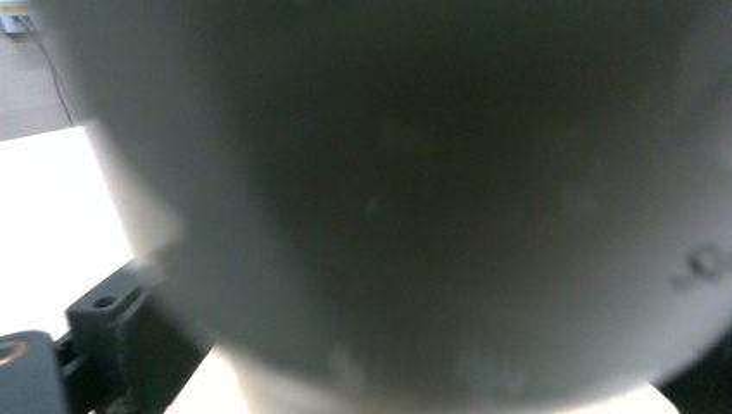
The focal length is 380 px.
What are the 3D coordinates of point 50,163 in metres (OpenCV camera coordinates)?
(-0.304, -0.043, 0.358)

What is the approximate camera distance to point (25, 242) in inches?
10.39

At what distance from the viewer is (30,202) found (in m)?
0.303

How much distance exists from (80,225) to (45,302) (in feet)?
0.262

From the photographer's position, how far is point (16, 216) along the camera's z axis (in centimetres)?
28.6

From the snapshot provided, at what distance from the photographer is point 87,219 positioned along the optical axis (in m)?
0.288

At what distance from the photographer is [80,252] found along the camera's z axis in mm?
258

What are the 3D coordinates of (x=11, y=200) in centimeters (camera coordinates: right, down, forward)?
(-28.9, -0.5, 30.3)

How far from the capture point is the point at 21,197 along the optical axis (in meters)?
0.308

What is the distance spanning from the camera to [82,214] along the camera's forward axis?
0.293m

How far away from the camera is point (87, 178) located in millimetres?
338

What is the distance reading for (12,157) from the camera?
1.192 ft

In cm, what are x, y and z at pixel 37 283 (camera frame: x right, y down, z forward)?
(-20.6, 4.8, 23.3)
